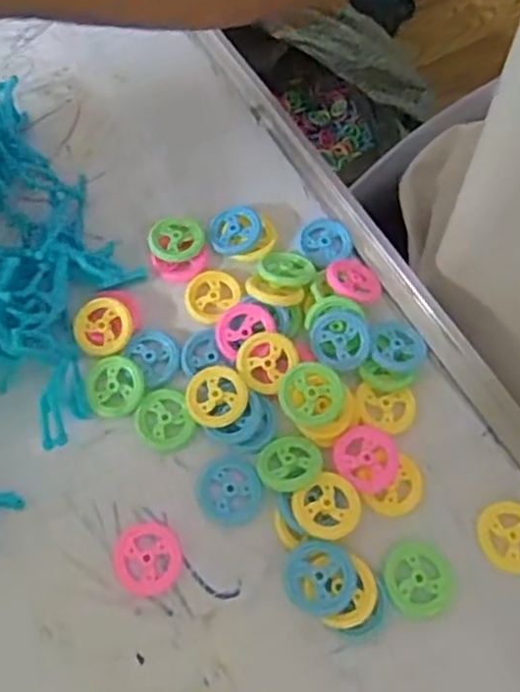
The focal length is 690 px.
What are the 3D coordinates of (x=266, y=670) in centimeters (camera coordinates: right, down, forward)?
(0.2, 13.6, 30.5)

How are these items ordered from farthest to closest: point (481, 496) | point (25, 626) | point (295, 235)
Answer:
point (295, 235)
point (481, 496)
point (25, 626)

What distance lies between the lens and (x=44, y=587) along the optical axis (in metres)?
0.308

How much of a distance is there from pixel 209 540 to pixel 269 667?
0.056 meters

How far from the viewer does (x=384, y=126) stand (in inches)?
38.54

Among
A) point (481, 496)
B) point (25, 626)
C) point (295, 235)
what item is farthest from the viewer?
point (295, 235)

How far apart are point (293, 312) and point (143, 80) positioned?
0.624 ft

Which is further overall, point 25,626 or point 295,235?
point 295,235

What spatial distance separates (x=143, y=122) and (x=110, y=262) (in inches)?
4.21

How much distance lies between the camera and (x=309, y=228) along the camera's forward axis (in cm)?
37.7

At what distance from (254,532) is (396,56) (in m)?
0.993

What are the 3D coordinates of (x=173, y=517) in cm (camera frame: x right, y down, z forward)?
(-4.0, 7.8, 32.2)

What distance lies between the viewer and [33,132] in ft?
1.285

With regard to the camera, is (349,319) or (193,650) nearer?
(193,650)

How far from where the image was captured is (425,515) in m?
0.328

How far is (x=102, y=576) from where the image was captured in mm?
311

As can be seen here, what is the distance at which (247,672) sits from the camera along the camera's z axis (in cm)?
30.4

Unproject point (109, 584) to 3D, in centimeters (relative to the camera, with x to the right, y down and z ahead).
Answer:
(-6.6, 10.4, 31.0)

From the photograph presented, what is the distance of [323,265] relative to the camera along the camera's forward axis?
14.55 inches

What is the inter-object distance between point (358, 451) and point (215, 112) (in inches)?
8.78

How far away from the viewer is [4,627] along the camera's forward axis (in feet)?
0.993

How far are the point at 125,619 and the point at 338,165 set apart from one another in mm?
824

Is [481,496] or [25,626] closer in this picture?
[25,626]
